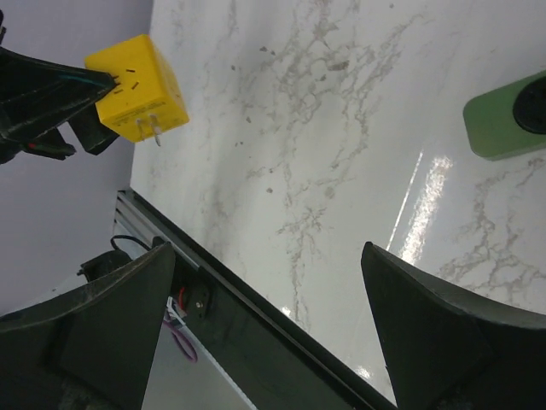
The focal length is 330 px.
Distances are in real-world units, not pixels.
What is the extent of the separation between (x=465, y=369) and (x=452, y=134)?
25.3 centimetres

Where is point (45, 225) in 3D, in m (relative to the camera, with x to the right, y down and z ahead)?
(-0.483, 0.041, 0.707)

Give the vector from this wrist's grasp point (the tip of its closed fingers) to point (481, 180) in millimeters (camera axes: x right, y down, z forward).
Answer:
(170, -41, 115)

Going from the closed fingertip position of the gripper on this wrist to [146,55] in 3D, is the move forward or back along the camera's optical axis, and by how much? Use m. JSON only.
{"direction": "forward", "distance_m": 0.111}

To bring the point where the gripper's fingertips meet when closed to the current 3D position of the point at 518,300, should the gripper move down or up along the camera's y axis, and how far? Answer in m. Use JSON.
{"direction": "down", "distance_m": 0.051}

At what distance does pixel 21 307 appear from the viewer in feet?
2.406

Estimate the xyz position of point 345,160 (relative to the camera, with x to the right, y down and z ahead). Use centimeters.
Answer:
(7.8, -4.8, 35.1)

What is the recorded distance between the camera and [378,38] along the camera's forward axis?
321 millimetres

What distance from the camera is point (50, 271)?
752 millimetres

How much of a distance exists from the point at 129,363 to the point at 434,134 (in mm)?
285

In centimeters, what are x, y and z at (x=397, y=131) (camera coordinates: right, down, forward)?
(11.8, -7.0, 31.1)

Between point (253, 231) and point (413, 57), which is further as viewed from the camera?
point (253, 231)

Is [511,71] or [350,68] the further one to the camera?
[350,68]

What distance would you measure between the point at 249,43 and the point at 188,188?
251 mm

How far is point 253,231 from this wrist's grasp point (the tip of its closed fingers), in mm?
309

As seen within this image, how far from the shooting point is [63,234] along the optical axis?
741 mm

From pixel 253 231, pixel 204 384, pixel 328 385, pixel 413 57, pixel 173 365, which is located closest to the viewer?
pixel 413 57

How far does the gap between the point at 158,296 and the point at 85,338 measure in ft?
0.162

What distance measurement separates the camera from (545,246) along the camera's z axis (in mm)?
237

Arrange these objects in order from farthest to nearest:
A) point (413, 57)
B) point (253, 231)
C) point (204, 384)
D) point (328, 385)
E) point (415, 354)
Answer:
1. point (204, 384)
2. point (253, 231)
3. point (328, 385)
4. point (413, 57)
5. point (415, 354)

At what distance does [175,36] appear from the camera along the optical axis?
584 mm

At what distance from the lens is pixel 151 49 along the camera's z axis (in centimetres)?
26.2

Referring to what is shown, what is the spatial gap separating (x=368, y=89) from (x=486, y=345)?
30.8 cm

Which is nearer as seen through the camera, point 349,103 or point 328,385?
point 349,103

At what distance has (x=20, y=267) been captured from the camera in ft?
2.311

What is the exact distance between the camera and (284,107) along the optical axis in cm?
40.9

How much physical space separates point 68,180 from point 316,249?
59.1 centimetres
